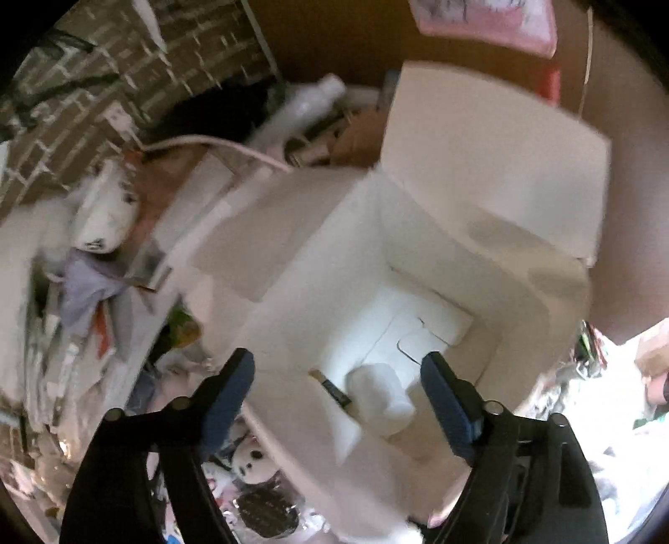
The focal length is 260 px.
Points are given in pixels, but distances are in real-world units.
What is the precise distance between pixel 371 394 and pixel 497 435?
164 mm

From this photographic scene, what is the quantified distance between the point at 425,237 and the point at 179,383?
12.28 inches

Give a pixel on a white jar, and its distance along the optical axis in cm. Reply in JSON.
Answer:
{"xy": [383, 396], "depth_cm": 20.3}

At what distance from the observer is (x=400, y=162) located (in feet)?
0.436

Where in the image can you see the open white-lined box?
(523, 335)

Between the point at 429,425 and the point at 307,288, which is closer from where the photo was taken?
the point at 307,288

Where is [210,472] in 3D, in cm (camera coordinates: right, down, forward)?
(-13.0, 19.6, 19.4)

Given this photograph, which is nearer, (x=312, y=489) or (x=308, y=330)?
(x=312, y=489)

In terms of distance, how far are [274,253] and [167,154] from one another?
24.9cm

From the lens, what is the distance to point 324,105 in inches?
11.70

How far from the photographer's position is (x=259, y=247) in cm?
14.8

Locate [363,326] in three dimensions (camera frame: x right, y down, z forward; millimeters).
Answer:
(29, 41, 256)

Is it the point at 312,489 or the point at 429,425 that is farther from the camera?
the point at 429,425

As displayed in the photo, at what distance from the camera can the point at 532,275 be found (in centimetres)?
12.7

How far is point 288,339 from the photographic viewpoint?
16.8cm

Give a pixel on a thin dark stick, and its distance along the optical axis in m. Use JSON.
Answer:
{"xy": [335, 389], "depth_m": 0.230}

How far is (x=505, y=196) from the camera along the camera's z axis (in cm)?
10.7

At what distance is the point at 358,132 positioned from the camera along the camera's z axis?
216 mm

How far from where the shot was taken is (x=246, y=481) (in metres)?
0.197

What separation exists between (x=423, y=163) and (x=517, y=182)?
0.176 ft
